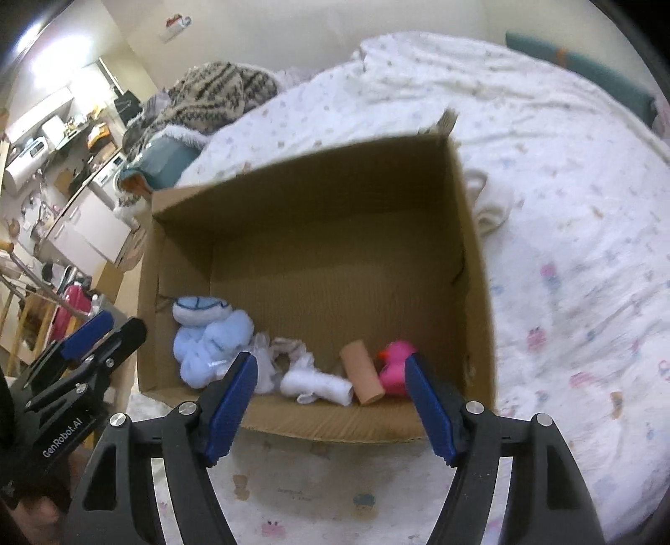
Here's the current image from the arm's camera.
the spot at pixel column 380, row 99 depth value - 21.7 inches
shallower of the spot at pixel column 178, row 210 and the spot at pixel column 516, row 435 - The spot at pixel column 516, row 435
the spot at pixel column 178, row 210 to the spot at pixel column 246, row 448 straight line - 9.6 inches
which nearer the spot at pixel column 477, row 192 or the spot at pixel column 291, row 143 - The spot at pixel column 477, row 192
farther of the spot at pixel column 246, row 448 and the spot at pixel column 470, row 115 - The spot at pixel column 470, row 115
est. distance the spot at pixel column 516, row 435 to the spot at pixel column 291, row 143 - 25.3 inches
